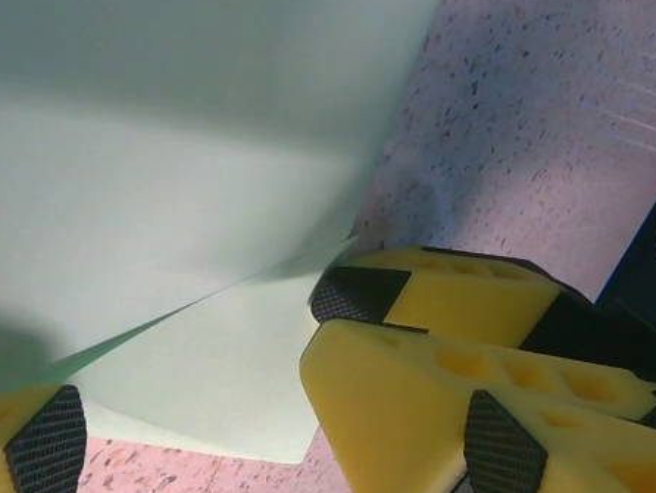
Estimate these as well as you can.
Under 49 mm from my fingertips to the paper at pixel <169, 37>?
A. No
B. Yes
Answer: A
